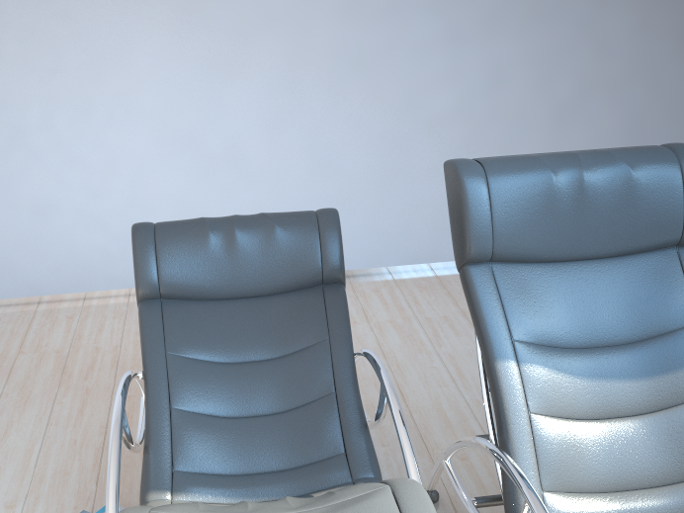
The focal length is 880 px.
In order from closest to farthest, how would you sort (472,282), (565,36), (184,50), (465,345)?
(472,282) → (465,345) → (184,50) → (565,36)

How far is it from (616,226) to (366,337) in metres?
1.96

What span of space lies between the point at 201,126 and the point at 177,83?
25cm

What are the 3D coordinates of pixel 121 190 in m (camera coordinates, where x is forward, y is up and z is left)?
(4.69, 0.36, 1.19)

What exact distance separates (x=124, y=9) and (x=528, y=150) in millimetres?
2327

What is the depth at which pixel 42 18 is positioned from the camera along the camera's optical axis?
14.2ft

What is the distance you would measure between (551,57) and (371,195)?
4.02 feet

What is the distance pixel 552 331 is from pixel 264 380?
920 mm

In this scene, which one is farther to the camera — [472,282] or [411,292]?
[411,292]

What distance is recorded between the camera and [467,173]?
2467 millimetres

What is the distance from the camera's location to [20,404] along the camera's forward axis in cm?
377

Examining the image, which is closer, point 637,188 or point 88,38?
point 637,188

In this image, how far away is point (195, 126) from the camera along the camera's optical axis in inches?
183

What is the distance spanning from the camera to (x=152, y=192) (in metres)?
4.72

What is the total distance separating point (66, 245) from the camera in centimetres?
475

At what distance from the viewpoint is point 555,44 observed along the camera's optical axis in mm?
4811

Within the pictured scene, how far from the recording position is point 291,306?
2990 mm

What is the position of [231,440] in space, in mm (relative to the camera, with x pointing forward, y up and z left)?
(2674, -564, 338)

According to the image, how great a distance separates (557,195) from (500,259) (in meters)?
0.24

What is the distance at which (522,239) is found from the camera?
2497 mm

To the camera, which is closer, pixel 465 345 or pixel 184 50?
pixel 465 345

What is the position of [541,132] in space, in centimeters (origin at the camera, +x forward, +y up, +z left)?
(497, 69, -111)

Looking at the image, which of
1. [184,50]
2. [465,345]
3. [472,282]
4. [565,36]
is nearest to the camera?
[472,282]
